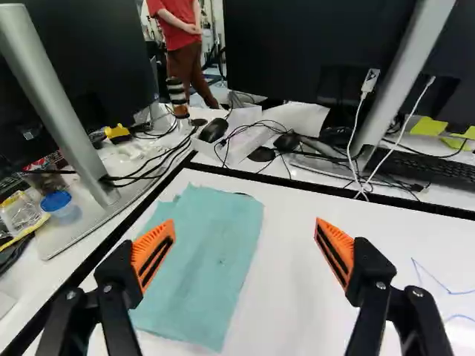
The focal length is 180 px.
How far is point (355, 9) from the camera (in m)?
0.329
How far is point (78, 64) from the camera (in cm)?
32.6
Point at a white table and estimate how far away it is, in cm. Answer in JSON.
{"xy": [296, 297], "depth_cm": 25.8}
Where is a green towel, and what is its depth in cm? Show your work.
Location: (211, 259)
Opposite edges: (171, 339), (212, 188)
Size in pixels = √((212 − 171)² + (339 − 188)²) = 156 px
True size ≈ 25.6 cm
Depth = focal length × true size ÷ size in pixels = 180 × 25.6 ÷ 156 = 29.5 cm
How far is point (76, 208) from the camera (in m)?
0.429
